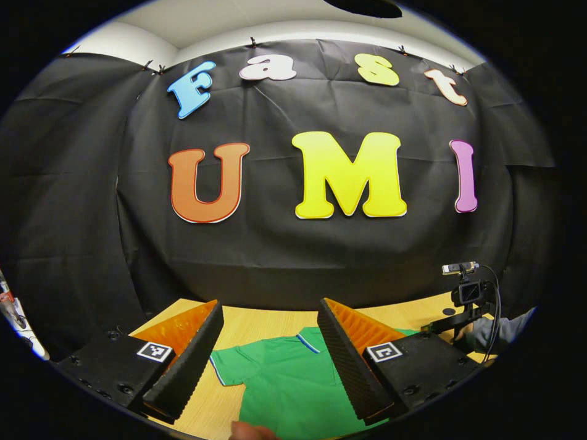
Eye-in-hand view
- the spot at (145, 261) depth (from camera): 60.4 centimeters.
- shallower of the spot at (228, 326) and the spot at (426, 143): The spot at (228, 326).
- dist the spot at (362, 212) to the spot at (110, 178): 99.1 centimeters.
- camera-to-spot at (362, 212) distance: 55.8 centimeters.
